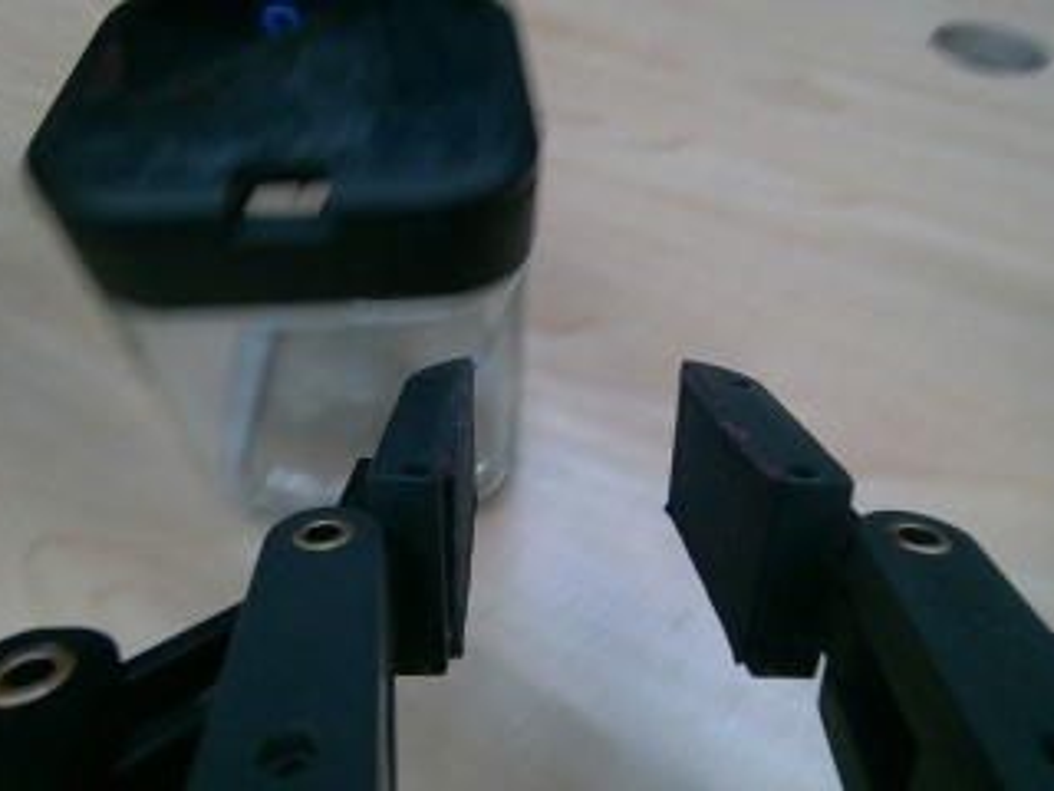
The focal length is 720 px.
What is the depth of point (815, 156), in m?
0.258
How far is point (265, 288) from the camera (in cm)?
10.2
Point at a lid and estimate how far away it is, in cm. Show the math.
Pixel: (281, 156)
Edges: (31, 153), (535, 153)
Size in pixels = 535 - 31 = 504 px
Physical size ~ 7.2 cm
Distance = focal length * physical size / size in pixels = 720 * 7.2 / 504 = 10.3 cm
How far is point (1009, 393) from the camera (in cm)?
18.8
